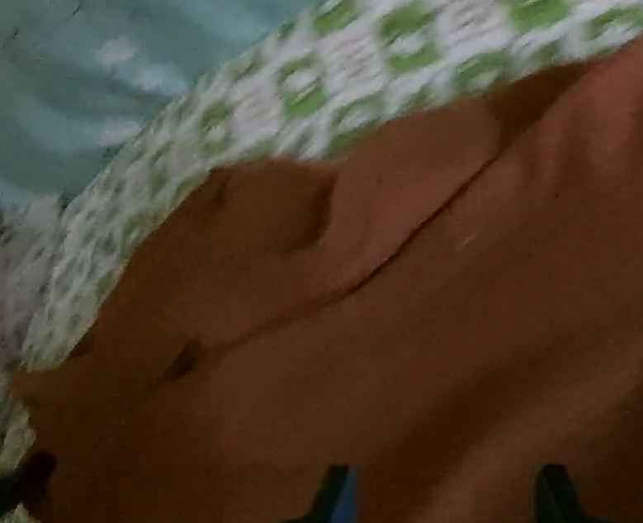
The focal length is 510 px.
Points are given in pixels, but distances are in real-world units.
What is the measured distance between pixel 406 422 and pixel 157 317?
0.220 m

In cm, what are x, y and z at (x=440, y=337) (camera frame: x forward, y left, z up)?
(20.6, -4.9, -3.1)

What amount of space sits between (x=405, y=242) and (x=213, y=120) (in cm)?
22.2

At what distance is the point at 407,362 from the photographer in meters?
0.213

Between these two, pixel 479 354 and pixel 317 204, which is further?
pixel 317 204

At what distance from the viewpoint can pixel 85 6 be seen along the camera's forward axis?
1.181ft

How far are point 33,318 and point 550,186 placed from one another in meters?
0.642

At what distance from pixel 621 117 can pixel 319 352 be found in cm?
17.6

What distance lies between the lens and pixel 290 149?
33.6cm

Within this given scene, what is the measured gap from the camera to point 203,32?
1.250 feet

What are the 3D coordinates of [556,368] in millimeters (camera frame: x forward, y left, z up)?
(162, -82, -36)

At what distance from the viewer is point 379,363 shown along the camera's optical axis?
22.4 cm

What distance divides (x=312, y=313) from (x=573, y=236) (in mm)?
139

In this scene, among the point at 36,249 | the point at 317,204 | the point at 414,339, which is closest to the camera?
the point at 414,339

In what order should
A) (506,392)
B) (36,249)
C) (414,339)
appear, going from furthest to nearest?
(36,249)
(414,339)
(506,392)

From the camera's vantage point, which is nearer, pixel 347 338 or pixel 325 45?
pixel 347 338

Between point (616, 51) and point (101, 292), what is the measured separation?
453 millimetres

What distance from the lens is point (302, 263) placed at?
0.908 feet

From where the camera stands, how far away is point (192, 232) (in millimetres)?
341

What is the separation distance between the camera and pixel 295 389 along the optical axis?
251 mm

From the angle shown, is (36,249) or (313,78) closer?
(313,78)

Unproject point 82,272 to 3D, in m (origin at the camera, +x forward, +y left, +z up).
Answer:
(0.512, 0.261, -0.001)

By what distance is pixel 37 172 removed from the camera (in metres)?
0.571
